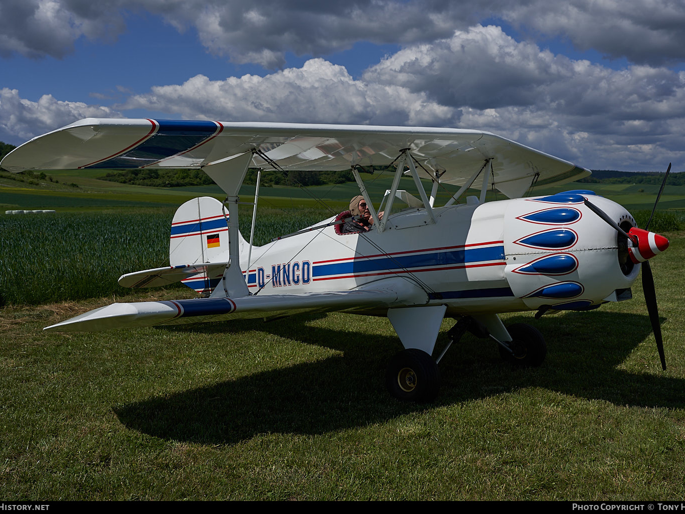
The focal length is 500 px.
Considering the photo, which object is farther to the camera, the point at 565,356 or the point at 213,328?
the point at 213,328

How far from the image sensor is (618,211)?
4.40 m

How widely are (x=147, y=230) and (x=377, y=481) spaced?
53.1 feet

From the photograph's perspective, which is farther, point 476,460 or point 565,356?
point 565,356

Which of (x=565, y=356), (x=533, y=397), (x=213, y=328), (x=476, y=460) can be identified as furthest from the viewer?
(x=213, y=328)

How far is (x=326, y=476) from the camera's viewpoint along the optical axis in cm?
343

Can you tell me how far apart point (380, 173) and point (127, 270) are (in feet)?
25.2

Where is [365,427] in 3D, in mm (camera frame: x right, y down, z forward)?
(198, 1453, 4242)

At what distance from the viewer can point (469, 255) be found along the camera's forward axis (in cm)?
497

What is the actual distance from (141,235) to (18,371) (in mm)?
10999

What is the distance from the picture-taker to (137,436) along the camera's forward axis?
4.05 m

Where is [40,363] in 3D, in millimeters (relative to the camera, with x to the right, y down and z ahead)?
(-3655, 1283, 6117)

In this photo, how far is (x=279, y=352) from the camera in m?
6.67

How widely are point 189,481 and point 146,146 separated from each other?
8.62 feet

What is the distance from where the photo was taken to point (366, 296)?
5.12 metres

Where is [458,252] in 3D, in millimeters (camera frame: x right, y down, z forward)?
(1191, -47, 5059)

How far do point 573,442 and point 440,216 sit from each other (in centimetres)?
254

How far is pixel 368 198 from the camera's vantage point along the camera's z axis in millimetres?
5779

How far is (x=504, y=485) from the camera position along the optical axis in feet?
10.7

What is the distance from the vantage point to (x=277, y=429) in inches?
167

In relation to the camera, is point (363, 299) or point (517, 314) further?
point (517, 314)

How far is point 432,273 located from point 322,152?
1800mm

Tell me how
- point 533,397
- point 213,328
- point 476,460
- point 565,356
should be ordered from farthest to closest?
point 213,328, point 565,356, point 533,397, point 476,460
